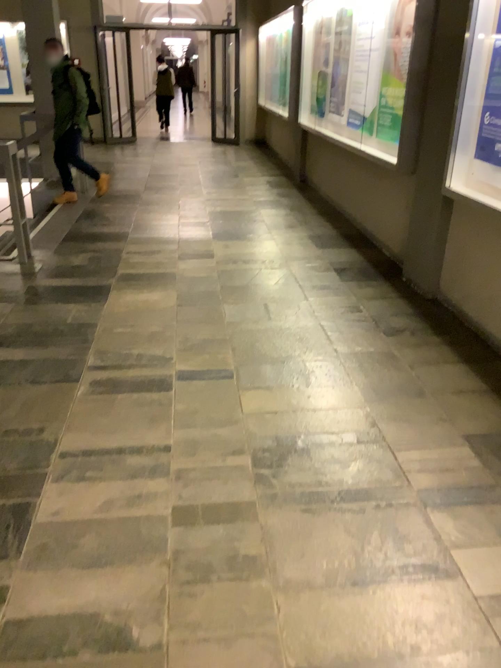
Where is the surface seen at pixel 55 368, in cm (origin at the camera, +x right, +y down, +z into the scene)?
(-100, 21, 283)

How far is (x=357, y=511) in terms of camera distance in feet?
6.33

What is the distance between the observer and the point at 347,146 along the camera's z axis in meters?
4.91

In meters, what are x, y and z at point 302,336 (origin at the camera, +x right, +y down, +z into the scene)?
(0.31, 0.06, 3.21)

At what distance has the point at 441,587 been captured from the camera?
5.42 ft

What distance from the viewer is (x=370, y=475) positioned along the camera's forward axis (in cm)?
212

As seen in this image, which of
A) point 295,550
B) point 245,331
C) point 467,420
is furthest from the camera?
point 245,331

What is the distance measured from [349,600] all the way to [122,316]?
2.28 meters

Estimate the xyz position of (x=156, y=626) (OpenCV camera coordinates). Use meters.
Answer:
(-0.25, 0.82, 1.51)

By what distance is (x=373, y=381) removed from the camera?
277 cm

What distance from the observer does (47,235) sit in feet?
15.8

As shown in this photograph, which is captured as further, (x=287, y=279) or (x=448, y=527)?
(x=287, y=279)

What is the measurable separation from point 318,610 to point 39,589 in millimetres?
806

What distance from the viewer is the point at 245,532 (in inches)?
71.9

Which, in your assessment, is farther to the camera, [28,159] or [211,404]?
[28,159]

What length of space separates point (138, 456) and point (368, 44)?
13.2 ft

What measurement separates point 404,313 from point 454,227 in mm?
622

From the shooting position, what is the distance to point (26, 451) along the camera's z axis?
219 centimetres

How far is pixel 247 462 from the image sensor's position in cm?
216

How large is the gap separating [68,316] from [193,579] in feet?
7.14

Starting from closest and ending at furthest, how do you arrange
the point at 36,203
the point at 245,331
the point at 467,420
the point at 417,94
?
the point at 467,420 → the point at 245,331 → the point at 417,94 → the point at 36,203

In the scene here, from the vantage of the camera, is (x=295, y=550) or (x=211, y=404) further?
(x=211, y=404)

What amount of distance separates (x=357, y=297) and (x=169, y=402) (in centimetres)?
176
